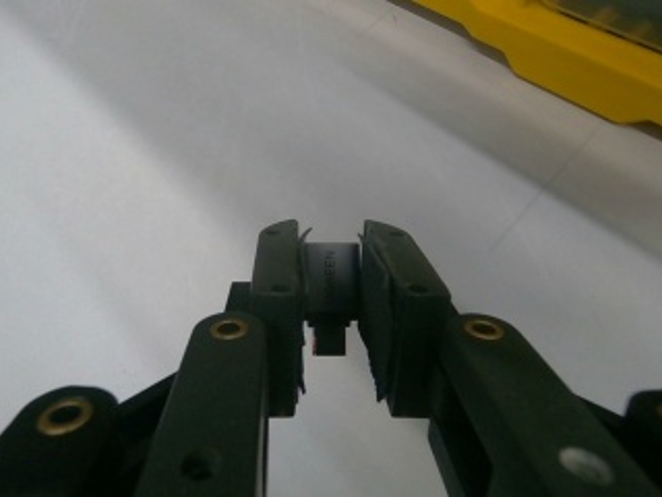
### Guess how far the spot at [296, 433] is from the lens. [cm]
14.9

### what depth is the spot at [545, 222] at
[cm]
17.8

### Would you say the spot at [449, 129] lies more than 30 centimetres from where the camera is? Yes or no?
no

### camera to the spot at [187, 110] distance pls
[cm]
22.2

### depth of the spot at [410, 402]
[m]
0.082

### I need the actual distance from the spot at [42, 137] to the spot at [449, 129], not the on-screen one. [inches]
8.0

